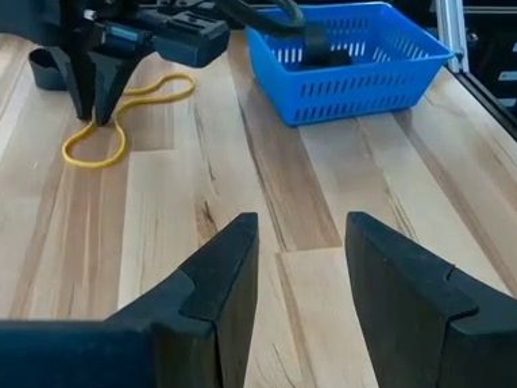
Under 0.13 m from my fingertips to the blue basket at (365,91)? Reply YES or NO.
NO
